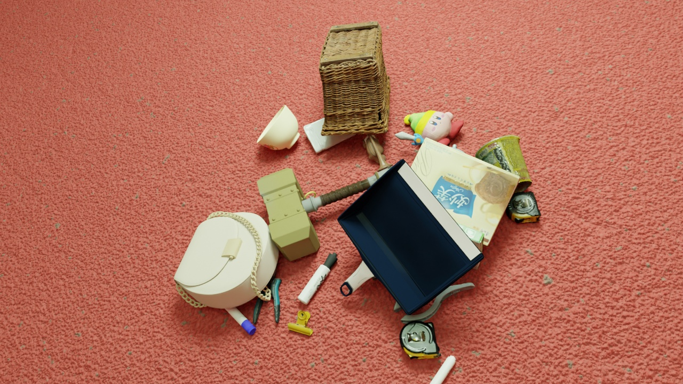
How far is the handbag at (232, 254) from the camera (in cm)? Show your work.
Edge pixels: (179, 263), (277, 262)
Real size parallel to the image plane: about 21.4 cm
Size in pixels = sqrt((277 - 179)^2 + (263 - 262)^2) = 98 px
Focal length: about 490 px
Depth = focal length * real size / size in pixels = 490 * 21.4 / 98 = 107.0 cm
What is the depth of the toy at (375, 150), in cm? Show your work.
Edge pixels: (367, 134), (383, 169)
Real size parallel to the image plane: about 9.0 cm
Size in pixels = sqrt((383 - 367)^2 + (169 - 134)^2) = 38 px
Depth = focal length * real size / size in pixels = 490 * 9.0 / 38 = 116.1 cm
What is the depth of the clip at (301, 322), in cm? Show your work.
Edge pixels: (301, 310), (301, 333)
Real size parallel to the image plane: about 4.9 cm
Size in pixels = 333 - 310 = 23 px
Depth = focal length * real size / size in pixels = 490 * 4.9 / 23 = 104.4 cm
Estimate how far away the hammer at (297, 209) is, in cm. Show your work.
Edge pixels: (257, 181), (375, 181)
Real size parallel to the image plane: about 26.6 cm
Size in pixels = 375 - 257 = 118 px
Depth = focal length * real size / size in pixels = 490 * 26.6 / 118 = 110.5 cm
